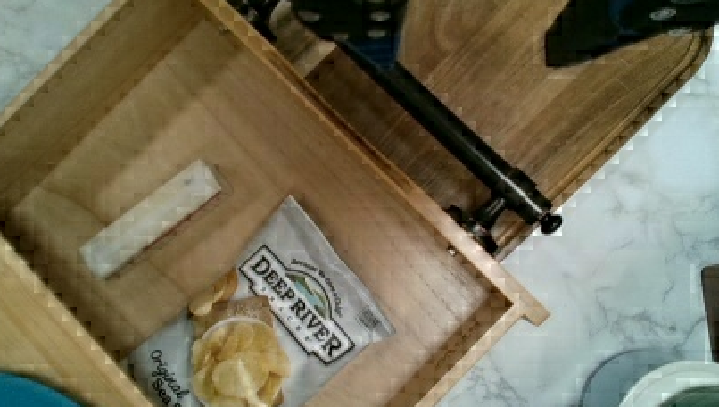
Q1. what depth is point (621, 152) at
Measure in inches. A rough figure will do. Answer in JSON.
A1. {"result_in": 18}

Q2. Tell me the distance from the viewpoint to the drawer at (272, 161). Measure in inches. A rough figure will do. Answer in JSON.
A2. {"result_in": 18}

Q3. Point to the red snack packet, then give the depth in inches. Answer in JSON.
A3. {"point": null, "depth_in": null}

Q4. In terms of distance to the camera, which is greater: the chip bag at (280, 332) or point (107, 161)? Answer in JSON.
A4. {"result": "point (107, 161)"}

